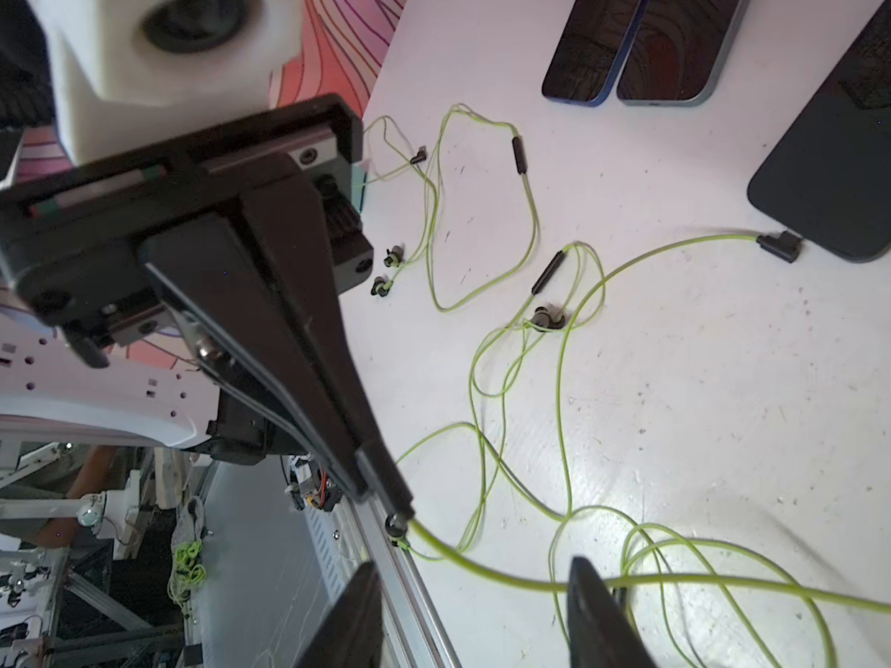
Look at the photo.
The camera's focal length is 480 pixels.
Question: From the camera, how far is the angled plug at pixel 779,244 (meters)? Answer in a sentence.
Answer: The angled plug at pixel 779,244 sits 0.248 m from the camera.

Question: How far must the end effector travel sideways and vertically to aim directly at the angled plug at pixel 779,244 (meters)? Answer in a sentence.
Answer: You point straight at the angled plug at pixel 779,244 after moving 0.154 m right and 0.005 m up.

